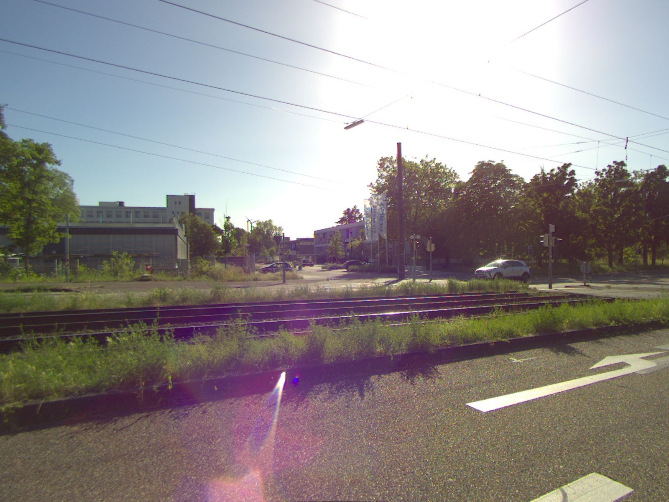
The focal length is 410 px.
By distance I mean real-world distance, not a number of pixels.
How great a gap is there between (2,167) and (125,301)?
16.3m

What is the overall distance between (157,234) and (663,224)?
66.4 metres

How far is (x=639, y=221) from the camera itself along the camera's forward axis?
50.1 meters

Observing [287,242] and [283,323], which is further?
[287,242]

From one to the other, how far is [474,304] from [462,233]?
35.4m

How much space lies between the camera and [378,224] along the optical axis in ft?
180

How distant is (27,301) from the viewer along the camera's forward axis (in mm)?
10297

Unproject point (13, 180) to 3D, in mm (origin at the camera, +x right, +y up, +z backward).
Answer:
(-18569, 3952, -24082)

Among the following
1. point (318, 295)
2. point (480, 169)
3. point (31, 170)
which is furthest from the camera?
point (480, 169)

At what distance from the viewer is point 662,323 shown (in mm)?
9304

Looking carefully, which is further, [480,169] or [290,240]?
[480,169]

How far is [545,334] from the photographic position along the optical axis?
24.1 feet

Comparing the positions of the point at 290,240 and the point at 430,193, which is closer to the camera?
the point at 290,240

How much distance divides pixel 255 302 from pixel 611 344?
8.56 metres

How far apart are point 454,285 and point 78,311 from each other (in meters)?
13.9

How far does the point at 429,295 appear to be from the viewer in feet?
50.0

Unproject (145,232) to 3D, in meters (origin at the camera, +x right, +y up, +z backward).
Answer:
(-19.86, 1.89, -43.57)

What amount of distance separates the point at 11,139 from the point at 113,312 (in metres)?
16.6

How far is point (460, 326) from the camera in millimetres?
6737

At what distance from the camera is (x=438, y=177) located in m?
61.9

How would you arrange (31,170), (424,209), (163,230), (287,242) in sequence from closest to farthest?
(31,170) → (287,242) → (163,230) → (424,209)

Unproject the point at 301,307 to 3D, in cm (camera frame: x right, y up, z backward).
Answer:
(-98, -161, -1226)

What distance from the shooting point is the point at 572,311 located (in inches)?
326
